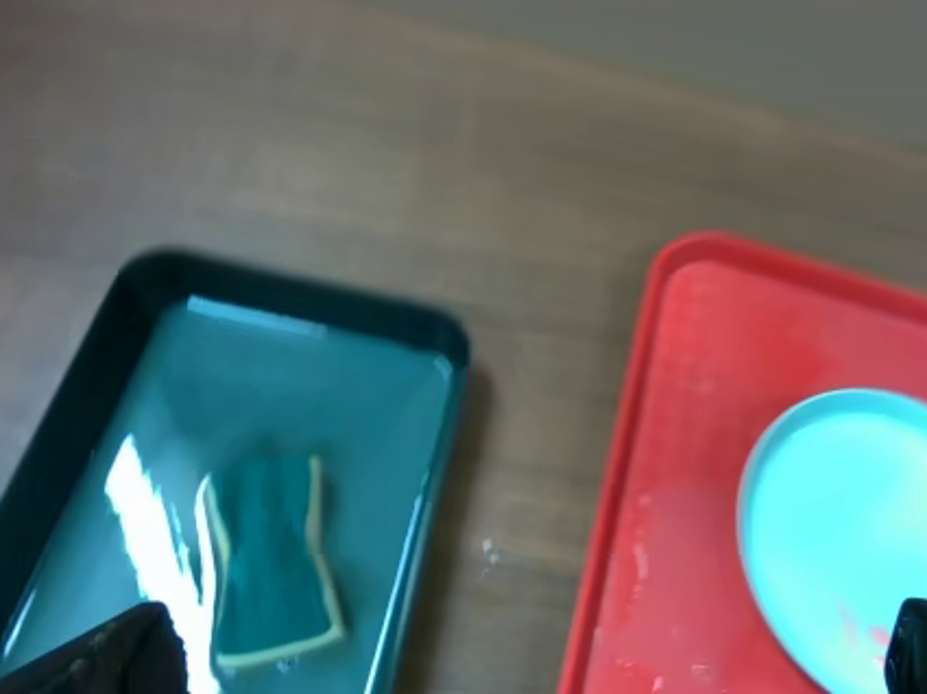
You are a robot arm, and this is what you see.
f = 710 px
Q1. Which way should the camera pan to bring the green-topped sponge to the centre of the view, right or left?
A1. left

Q2. Suppose the white plate at [888, 518] gets bumped leftward in the photo. Does that move it toward the centre?
A2. yes

Q3. Should a stitched panorama frame go on the right or left edge to reveal more space on the side of the gripper opposite the green-topped sponge?
A3. right

